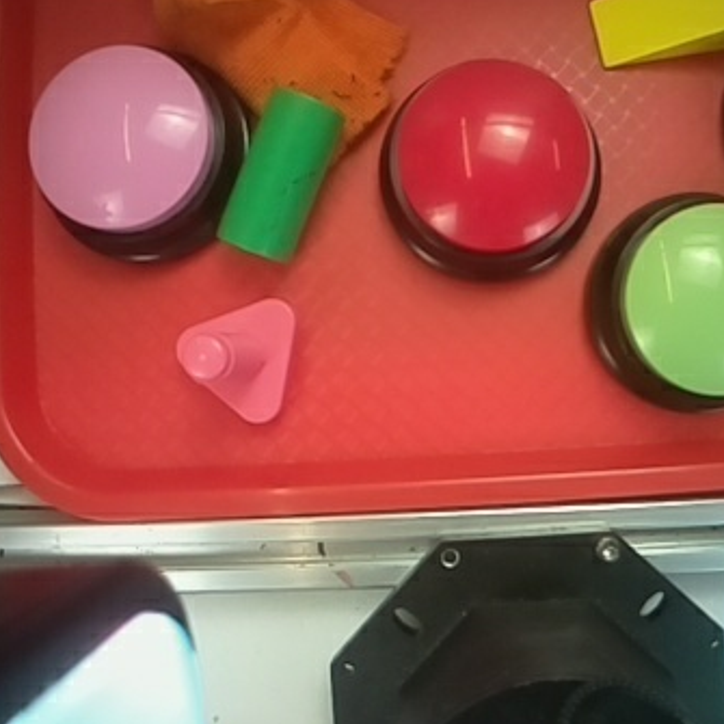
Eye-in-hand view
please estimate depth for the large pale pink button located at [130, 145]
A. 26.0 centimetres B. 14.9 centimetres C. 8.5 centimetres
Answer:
A.
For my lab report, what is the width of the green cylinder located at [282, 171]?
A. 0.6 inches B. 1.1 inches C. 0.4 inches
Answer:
B.
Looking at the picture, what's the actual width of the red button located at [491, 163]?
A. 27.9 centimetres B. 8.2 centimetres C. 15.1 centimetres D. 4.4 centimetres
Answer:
B.
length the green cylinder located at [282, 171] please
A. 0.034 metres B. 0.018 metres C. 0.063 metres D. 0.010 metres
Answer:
C.
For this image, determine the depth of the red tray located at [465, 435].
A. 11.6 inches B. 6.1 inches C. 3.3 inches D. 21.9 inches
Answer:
A.
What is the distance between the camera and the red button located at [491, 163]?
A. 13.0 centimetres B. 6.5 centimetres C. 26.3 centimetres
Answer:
C.
